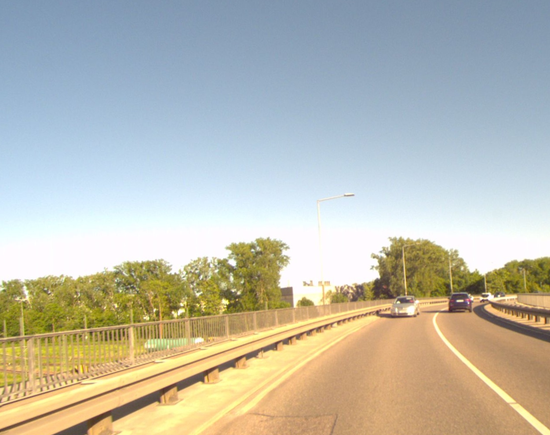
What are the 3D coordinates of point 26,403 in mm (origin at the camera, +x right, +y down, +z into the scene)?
(-3855, 2991, 7046)

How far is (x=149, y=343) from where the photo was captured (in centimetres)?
1021

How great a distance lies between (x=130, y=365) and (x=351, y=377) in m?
6.52

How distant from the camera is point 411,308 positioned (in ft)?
84.2

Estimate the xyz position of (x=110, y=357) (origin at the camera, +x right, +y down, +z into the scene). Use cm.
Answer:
(-331, 292, 896)

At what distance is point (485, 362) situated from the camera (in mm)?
7957

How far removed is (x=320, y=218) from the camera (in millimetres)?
29052

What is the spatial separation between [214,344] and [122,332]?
4.32m

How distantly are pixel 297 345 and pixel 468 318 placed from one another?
1437cm

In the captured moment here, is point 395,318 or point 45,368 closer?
point 45,368

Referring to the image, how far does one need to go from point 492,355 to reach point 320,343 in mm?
5709

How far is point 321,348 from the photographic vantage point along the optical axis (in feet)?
38.7

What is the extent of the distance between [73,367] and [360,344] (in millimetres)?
7965

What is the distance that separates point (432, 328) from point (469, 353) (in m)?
7.74

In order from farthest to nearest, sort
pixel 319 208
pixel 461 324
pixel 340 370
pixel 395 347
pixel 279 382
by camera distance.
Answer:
pixel 319 208
pixel 461 324
pixel 395 347
pixel 340 370
pixel 279 382

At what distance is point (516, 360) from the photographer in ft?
25.8

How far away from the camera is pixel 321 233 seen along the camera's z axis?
28.8 m

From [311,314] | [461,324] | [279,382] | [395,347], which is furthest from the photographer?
[311,314]

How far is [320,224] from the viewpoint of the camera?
29.0m

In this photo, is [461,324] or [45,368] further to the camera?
[461,324]

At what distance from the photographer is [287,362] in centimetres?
943

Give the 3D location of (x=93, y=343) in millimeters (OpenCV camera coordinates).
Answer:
(-3441, 2491, 8574)

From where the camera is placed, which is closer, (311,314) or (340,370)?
(340,370)
